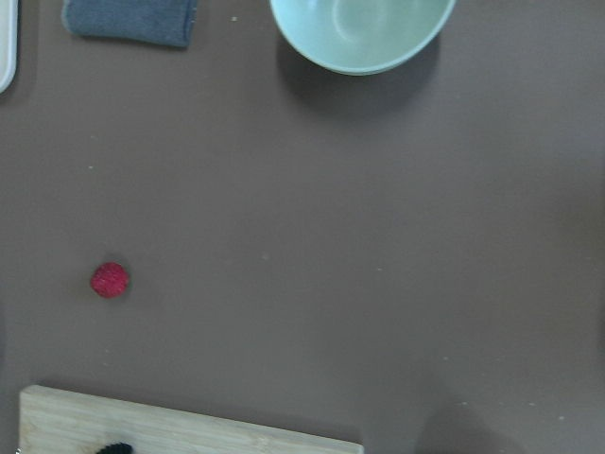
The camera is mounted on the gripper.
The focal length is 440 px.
the spot at (x=442, y=217) depth estimate: 35.5 cm.
the spot at (x=16, y=96) range from camera: 43.2 cm.
depth to the spot at (x=496, y=71): 34.4 cm.
